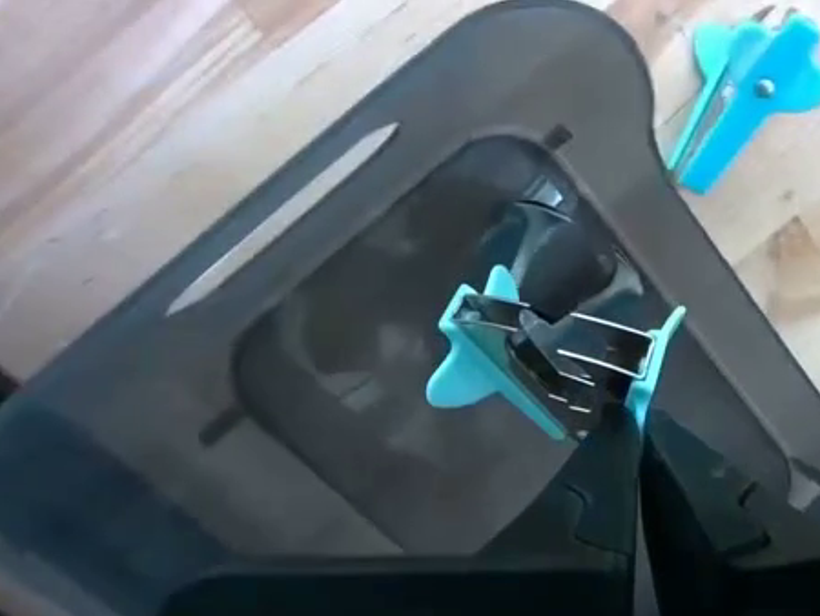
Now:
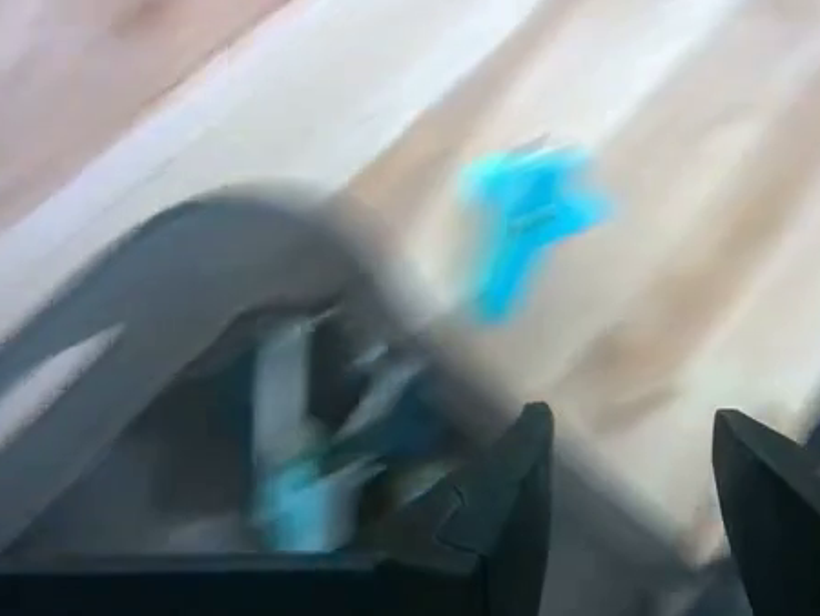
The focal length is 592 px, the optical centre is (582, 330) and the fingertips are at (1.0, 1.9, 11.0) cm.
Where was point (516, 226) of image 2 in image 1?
[739, 95]
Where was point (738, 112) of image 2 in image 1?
out of view
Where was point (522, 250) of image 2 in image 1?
[739, 120]
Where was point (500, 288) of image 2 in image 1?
[711, 155]
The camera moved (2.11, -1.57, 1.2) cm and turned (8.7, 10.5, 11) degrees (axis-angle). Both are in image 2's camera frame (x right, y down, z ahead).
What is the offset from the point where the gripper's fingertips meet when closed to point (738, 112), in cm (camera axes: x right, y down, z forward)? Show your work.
Match in image 1: out of view, so can't triangulate
Depth by eye ≈ 22.9 cm
Right of the camera = (x - centre x) × depth / focal length = (738 - 582) × 22.9 / 592 = 6.0 cm
Down from the camera = (y - centre y) × depth / focal length = (112 - 330) × 22.9 / 592 = -8.4 cm
From the fingertips = (right, down, depth) - fingertips = (6.0, -8.4, 22.9) - (1.0, 1.9, 11.0) = (5.0, -10.3, 11.9) cm
Would the fingertips close on that exact spot? no
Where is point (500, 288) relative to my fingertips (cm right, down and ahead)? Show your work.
Match in image 1: (711, 155)
Lens distortion: small
With the camera's turn undone = (711, 155) rotated by (-8.7, -10.5, -11) degrees = (573, 241)
Parallax in x = 573 - 500 = 73 px
Pixels from centre = 573 - 582 = -9 px
Depth = (focal length × move right - pixels from centre × move ahead) / parallax = (592 × 2.11 - (-9) × 1.2) / 73 = (1249.12 - (-10.8)) / 73 = 1259.92 / 73 = 17.3 cm
Right of the camera = (x - centre x) × depth / focal length = (500 - 582) × 17.3 / 592 = -2.4 cm
Down from the camera = (y - centre y) × depth / focal length = (288 - 330) × 17.3 / 592 = -1.2 cm
From the fingertips = (right, down, depth) - fingertips = (-2.4, -1.2, 17.3) - (1.0, 1.9, 11.0) = (-3.4, -3.1, 6.3) cm
Would the fingertips close on that exact spot? no
